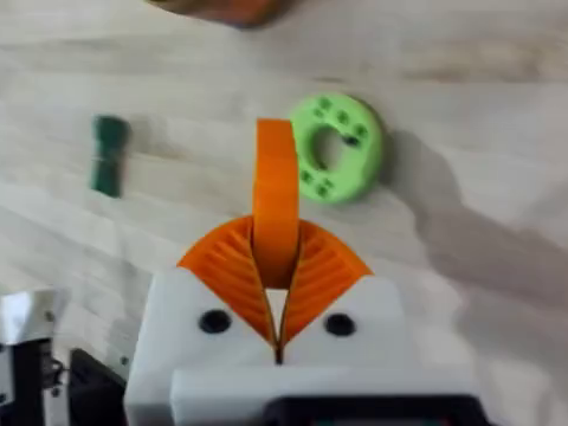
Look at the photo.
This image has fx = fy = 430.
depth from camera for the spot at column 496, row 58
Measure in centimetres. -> 30.1
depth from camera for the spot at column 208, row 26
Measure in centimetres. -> 44.6
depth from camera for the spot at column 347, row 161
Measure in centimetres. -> 34.4
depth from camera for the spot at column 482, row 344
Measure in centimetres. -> 31.1
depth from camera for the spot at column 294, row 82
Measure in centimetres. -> 39.2
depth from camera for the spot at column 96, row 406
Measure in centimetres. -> 54.2
